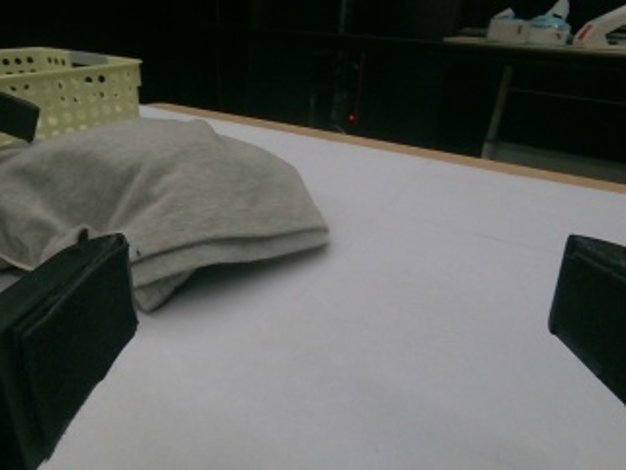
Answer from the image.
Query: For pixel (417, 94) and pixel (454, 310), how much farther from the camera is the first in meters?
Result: about 1.463 metres
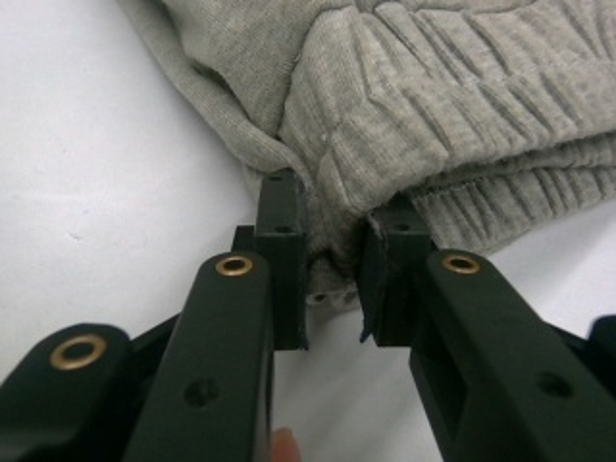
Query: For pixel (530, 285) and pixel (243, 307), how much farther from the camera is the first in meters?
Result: about 0.055 metres
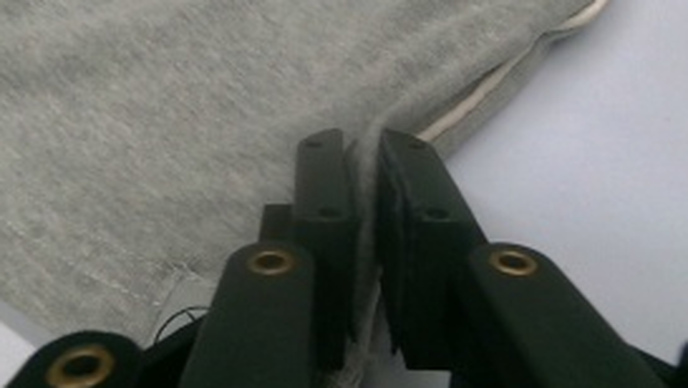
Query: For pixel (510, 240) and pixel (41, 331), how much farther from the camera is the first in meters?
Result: about 0.026 metres
